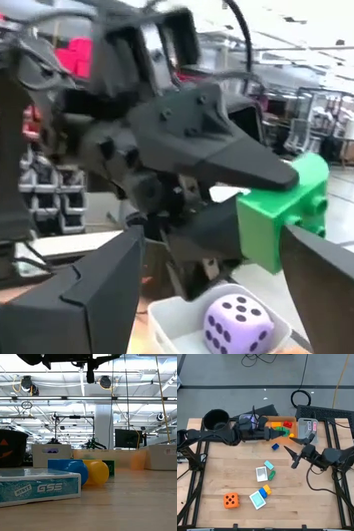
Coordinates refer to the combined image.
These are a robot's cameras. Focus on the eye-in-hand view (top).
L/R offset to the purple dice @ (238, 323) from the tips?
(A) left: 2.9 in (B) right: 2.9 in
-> (B)
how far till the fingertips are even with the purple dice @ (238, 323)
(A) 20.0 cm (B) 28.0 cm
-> (B)
